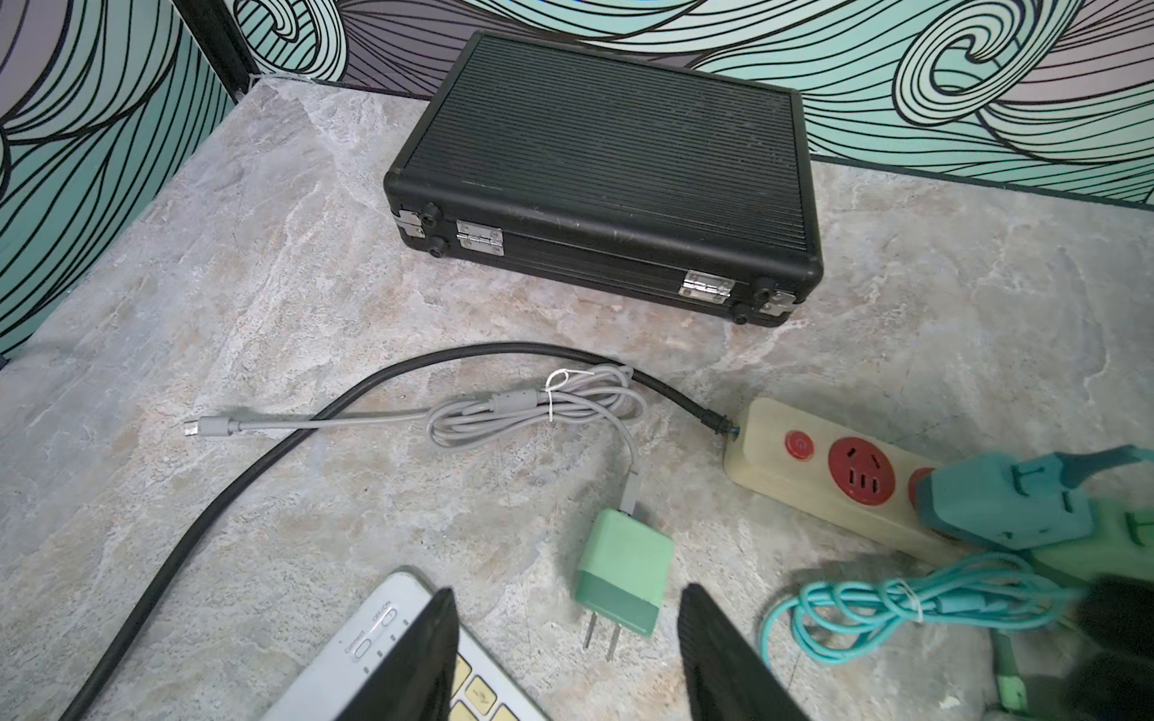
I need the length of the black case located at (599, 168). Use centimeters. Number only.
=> 29.7
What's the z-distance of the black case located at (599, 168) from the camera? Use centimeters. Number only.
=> 29.0
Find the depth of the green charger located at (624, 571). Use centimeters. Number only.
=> 20.2
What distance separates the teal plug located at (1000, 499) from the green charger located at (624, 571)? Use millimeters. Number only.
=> 173
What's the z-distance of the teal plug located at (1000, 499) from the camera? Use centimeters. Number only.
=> 18.2
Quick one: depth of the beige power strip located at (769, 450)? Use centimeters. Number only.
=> 23.7
